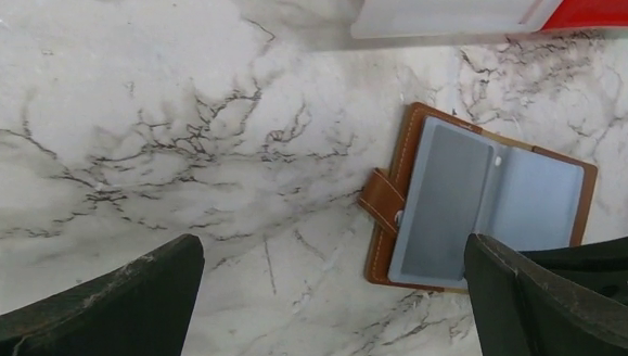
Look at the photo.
The holder near (481, 204) has a depth from the camera of 0.28 m.
The spot at pixel (135, 84) has a depth from the camera of 0.21 m.
The spot at pixel (578, 212) has a depth from the camera of 0.31 m.
The spot at pixel (71, 38) has a depth from the camera of 0.20 m.
The spot at pixel (437, 117) has a depth from the camera of 0.26 m.
The spot at pixel (156, 352) has a depth from the camera of 0.12 m.
The depth at the spot at pixel (85, 97) is 0.20 m.
Looking through the camera, the spot at pixel (343, 37) is about 0.24 m away.
